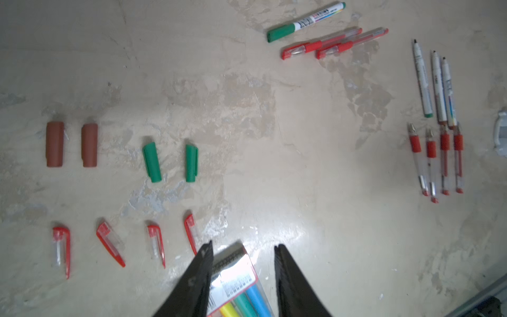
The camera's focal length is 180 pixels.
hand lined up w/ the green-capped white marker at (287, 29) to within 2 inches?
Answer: no
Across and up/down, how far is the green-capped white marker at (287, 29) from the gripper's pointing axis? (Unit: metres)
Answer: 0.064 metres right, 0.120 metres up
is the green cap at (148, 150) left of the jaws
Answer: yes
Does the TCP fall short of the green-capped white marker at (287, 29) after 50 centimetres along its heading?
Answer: no
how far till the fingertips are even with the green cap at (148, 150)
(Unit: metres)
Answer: approx. 0.118 metres
